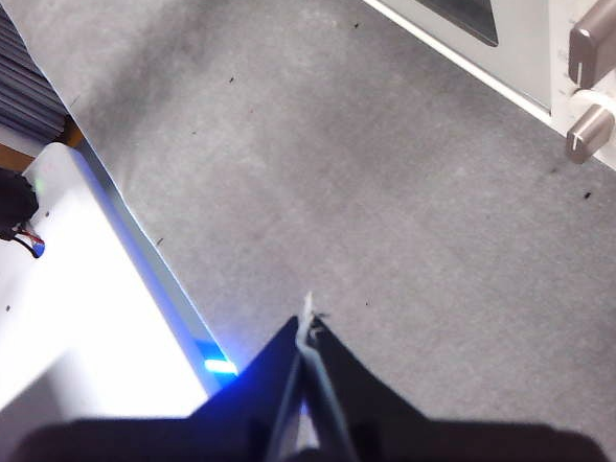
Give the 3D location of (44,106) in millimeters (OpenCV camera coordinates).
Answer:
(-871, -414, 1570)

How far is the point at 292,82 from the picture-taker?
398mm

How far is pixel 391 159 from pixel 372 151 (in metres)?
0.017

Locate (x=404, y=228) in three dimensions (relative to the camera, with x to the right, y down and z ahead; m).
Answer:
(0.067, -0.002, 0.326)

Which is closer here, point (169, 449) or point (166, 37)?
point (169, 449)

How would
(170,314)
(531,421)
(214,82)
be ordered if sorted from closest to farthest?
1. (531,421)
2. (170,314)
3. (214,82)

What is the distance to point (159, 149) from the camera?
0.447 m

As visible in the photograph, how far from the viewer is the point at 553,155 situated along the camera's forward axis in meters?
0.296

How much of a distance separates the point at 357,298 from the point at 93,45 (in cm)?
42.1

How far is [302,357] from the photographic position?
10.8cm

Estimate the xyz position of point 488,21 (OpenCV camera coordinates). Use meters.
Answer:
(0.087, -0.101, 0.230)

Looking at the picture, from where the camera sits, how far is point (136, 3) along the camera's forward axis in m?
0.512

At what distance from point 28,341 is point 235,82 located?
322mm

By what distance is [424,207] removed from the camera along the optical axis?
12.75 inches

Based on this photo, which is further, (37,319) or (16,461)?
(37,319)

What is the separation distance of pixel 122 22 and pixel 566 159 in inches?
18.08

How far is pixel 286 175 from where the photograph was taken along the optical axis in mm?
379

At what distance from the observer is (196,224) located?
0.407m

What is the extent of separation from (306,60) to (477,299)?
237 millimetres

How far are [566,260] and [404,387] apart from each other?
125mm

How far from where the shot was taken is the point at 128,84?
48.7 centimetres

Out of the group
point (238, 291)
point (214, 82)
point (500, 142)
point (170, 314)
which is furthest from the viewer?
point (214, 82)

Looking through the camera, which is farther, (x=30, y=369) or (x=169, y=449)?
(x=30, y=369)
